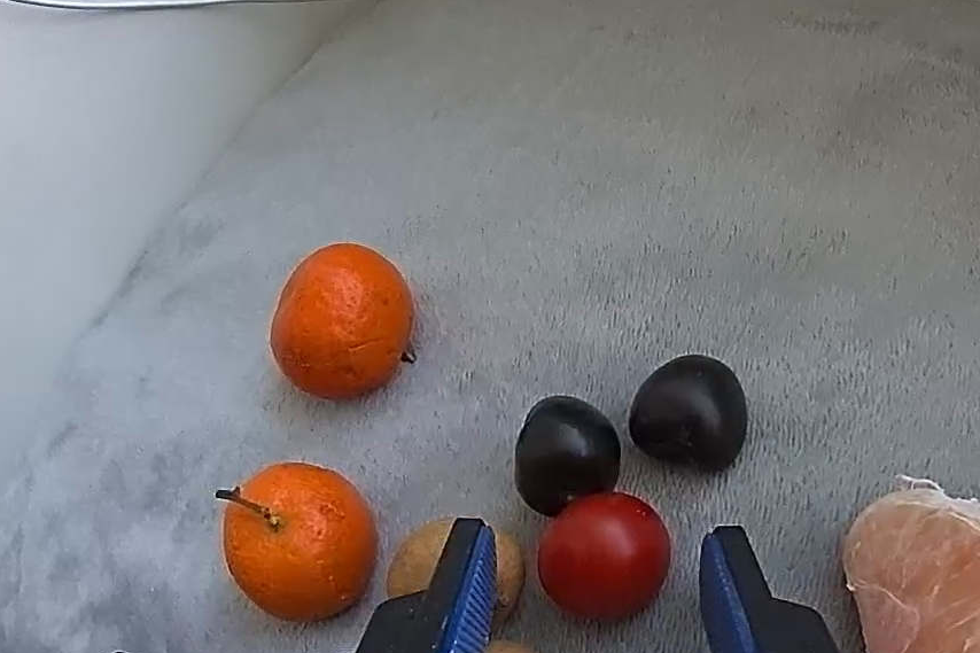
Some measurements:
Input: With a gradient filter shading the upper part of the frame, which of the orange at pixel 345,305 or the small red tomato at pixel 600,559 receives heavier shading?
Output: the orange
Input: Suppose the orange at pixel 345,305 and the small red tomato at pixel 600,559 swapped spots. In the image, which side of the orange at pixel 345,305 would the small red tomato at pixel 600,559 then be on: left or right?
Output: left
